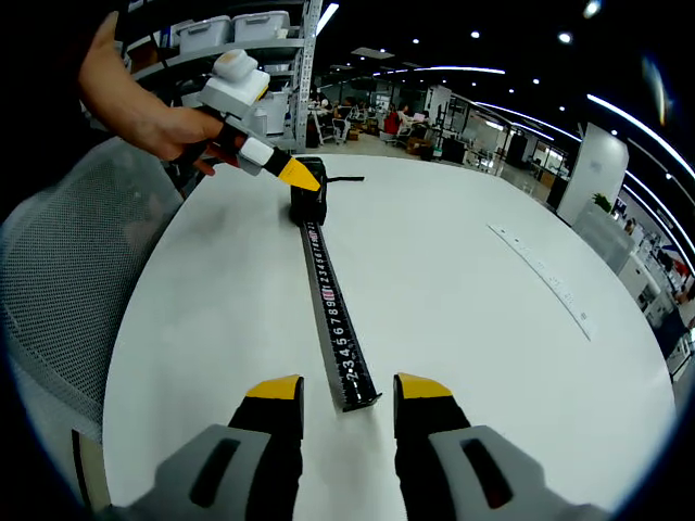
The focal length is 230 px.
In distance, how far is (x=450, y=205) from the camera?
0.438 metres

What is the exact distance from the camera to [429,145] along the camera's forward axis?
400.5 centimetres

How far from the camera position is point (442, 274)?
26.1 cm

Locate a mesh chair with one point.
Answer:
[65,271]

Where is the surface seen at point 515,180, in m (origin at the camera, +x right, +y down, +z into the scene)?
(3.685, -1.979, 3.957)

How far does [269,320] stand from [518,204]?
775mm

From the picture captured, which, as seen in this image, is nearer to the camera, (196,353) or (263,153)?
(196,353)

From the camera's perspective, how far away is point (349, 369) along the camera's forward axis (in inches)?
5.90

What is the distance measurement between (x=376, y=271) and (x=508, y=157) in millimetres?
6757

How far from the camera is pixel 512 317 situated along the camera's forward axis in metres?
0.217

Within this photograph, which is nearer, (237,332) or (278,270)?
(237,332)

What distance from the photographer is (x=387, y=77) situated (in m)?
4.640

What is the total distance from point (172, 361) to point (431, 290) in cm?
26.2

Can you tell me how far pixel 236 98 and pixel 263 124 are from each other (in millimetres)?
1000

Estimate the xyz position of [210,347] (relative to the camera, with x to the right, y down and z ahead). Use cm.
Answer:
(-11.6, 6.5, 15.4)

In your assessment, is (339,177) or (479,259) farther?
(339,177)

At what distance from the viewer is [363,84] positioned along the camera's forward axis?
4.720 meters

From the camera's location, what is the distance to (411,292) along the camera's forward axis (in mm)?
232
